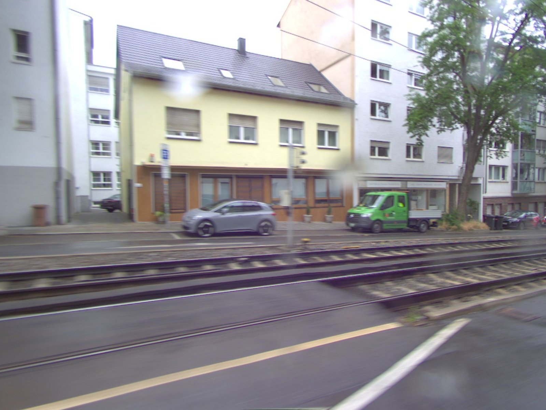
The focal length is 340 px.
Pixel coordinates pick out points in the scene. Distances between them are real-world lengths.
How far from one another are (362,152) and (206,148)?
11.0 meters

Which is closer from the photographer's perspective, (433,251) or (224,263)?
(224,263)

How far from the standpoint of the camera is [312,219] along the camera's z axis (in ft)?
69.6

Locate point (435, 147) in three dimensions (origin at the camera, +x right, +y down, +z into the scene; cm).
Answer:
(1323, -448, 2693)

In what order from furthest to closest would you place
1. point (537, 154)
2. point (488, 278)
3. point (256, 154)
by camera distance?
point (537, 154), point (256, 154), point (488, 278)

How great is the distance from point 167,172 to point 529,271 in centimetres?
1360

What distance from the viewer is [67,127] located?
66.2ft

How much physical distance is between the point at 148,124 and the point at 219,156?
3.92 meters

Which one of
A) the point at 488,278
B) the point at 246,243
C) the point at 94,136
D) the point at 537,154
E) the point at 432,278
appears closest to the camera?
the point at 488,278

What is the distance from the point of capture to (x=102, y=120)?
37262 millimetres

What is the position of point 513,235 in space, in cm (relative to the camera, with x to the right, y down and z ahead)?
(1246, 151, 1706)

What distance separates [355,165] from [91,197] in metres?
29.0

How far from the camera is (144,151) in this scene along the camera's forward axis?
56.2 feet

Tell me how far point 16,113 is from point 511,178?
127 ft

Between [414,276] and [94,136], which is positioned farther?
[94,136]

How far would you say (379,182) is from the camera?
2433 cm

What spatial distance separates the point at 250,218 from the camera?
49.0 feet

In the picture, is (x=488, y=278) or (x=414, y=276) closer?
(x=488, y=278)

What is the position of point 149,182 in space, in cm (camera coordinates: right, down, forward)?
(-624, -111, 1720)

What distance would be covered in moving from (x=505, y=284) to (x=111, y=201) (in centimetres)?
2635

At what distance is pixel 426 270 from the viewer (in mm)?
7866

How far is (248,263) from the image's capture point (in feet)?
27.8

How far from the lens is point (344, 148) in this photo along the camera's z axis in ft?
75.8
